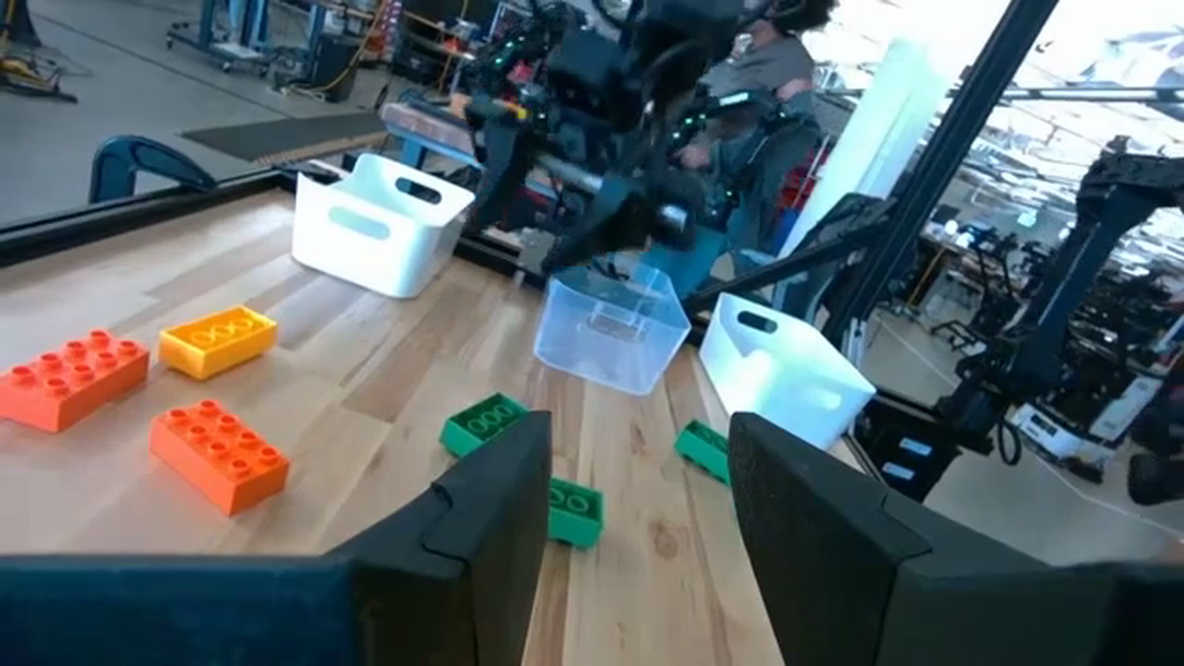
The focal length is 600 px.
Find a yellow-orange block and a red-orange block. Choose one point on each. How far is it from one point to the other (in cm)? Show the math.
Yellow-orange block: at (219, 341), depth ~ 37.9 cm
Red-orange block: at (208, 444), depth ~ 29.6 cm
Offset in the image plane ~ 6.9 cm
Depth offset = 37.9 - 29.6 = 8.3 cm
Total distance = sqrt(offset in the image plane**2 + depth offset**2) = sqrt(6.9**2 + 8.3**2) = 10.8 cm
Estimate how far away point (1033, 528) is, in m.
2.927
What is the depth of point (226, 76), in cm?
449.0
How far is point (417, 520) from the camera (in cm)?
6.6
